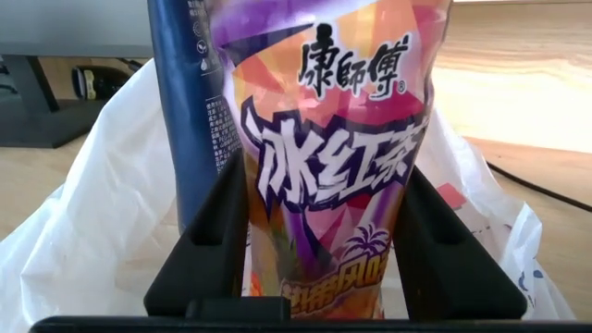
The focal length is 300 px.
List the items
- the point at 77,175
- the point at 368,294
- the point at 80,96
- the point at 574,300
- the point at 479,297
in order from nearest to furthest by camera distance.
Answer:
1. the point at 479,297
2. the point at 368,294
3. the point at 77,175
4. the point at 574,300
5. the point at 80,96

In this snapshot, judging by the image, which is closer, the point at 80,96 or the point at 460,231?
the point at 460,231

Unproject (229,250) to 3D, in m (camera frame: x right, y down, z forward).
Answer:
(-0.017, 0.022, 0.078)

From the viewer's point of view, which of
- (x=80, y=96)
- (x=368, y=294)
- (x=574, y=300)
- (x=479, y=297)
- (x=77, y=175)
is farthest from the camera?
(x=80, y=96)

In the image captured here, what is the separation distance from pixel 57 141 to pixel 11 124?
0.130 metres

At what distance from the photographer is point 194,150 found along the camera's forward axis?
14.3 centimetres

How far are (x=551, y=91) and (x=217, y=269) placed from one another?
430 mm

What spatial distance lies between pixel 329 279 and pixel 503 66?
14.74 inches

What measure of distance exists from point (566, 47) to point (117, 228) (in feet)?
1.479

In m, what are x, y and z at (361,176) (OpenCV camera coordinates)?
(0.017, 0.003, 0.079)

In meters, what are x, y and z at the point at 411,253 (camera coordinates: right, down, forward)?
(0.034, 0.026, 0.089)

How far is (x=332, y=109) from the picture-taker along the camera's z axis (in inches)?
2.75

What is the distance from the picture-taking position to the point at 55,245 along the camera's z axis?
0.133m

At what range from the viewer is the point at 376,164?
7.9cm

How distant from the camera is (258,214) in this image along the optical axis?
3.76 inches

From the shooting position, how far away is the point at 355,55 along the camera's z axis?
64 millimetres

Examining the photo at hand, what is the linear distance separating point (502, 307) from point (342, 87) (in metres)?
0.058

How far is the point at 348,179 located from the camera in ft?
0.260

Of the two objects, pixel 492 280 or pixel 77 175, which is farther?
pixel 77 175

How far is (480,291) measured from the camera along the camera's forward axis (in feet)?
0.220

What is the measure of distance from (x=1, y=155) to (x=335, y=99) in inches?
19.21

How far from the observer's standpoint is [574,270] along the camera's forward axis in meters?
0.211
